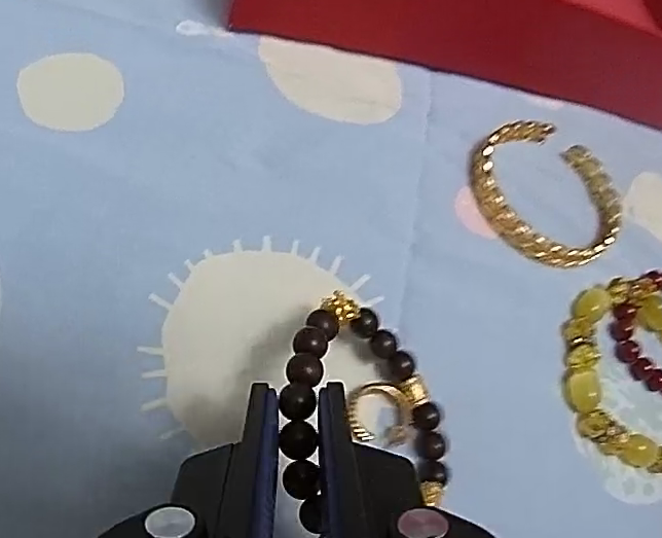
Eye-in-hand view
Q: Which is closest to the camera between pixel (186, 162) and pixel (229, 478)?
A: Pixel (229, 478).
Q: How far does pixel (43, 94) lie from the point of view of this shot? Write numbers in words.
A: Eighteen centimetres.
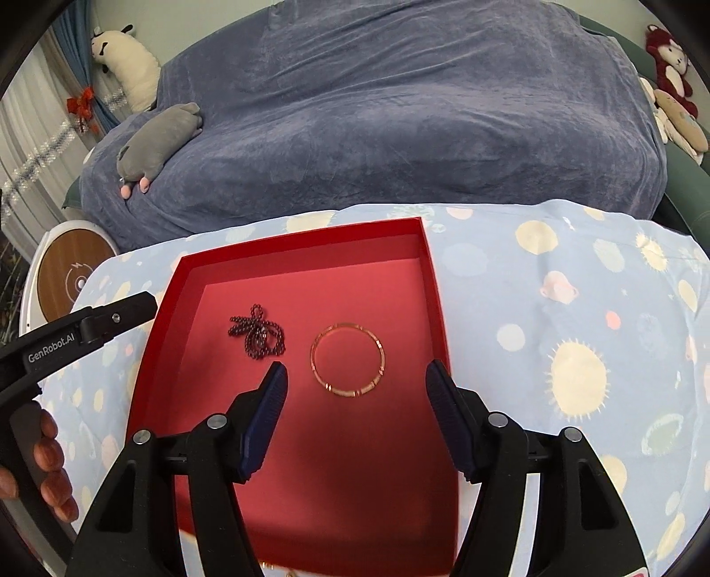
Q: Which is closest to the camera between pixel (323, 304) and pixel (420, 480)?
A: Pixel (420, 480).
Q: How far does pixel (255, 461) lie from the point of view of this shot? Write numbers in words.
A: Seven centimetres.
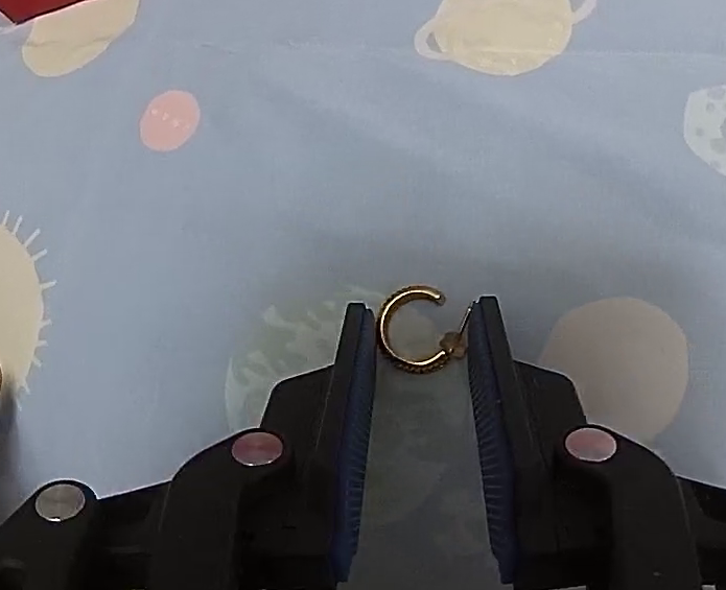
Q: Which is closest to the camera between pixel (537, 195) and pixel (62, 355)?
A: Pixel (537, 195).
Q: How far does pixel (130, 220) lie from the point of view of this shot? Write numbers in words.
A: Sixteen centimetres.
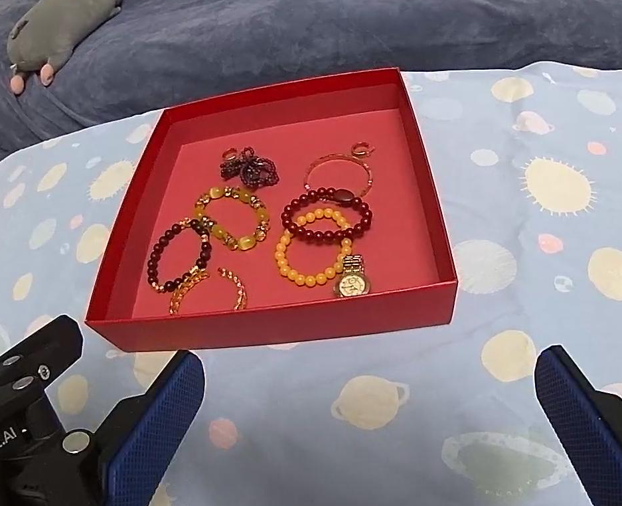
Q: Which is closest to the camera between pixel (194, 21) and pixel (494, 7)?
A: Pixel (494, 7).
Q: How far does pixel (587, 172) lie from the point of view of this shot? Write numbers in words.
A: Twenty-nine centimetres.
